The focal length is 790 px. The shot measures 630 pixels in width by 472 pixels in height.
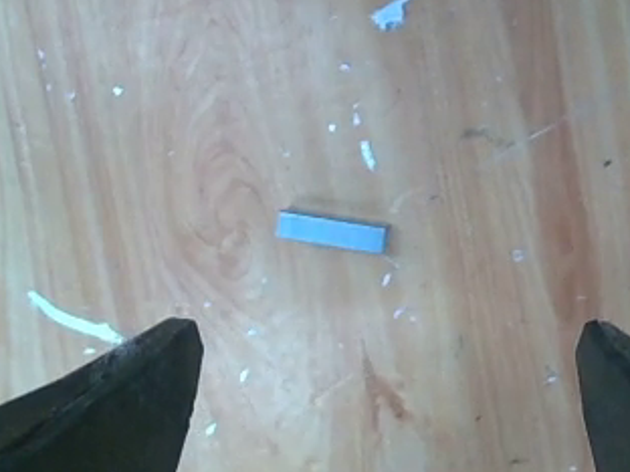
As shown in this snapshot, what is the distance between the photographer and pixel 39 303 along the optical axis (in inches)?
10.31

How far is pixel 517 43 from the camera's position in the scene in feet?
0.74

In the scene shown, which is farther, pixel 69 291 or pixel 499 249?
pixel 69 291

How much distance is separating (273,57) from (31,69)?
76 millimetres

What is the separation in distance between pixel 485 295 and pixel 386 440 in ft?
0.18

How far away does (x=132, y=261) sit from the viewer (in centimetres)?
25.5

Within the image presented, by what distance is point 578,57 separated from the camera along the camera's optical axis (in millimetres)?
221

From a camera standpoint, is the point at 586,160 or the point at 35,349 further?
the point at 35,349

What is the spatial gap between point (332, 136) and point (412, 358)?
72 millimetres

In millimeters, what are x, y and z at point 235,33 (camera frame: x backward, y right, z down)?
(-240, -23, -61)

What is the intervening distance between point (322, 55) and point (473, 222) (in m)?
0.07

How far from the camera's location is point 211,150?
0.806 ft

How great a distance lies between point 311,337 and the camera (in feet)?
0.81

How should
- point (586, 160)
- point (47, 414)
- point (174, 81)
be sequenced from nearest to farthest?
point (47, 414) → point (586, 160) → point (174, 81)

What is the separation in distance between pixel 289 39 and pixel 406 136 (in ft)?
0.15

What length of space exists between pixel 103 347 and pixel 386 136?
11.2 cm

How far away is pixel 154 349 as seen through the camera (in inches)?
5.16

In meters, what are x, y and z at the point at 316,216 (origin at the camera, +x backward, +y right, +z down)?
(-0.233, 0.001, -0.006)

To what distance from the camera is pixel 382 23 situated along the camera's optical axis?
9.10 inches

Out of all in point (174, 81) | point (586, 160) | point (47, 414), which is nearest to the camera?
point (47, 414)

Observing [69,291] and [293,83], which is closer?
[293,83]

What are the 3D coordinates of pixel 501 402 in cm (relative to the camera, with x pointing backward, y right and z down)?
(-23.8, 5.8, 5.1)

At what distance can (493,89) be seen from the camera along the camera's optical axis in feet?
0.74
